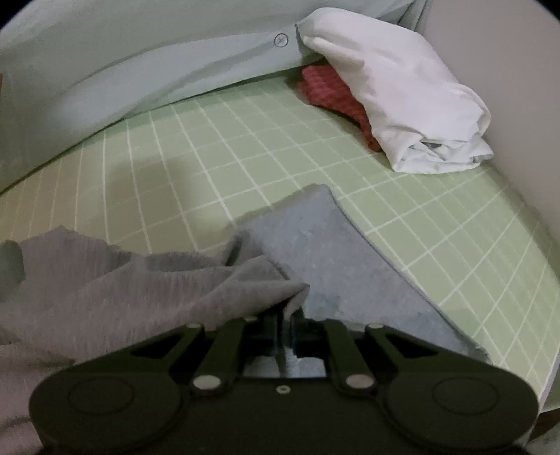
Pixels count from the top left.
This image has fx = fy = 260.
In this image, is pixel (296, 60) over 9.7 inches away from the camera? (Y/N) Y
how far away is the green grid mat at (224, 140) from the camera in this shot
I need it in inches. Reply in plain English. I'd say 11.6 inches.
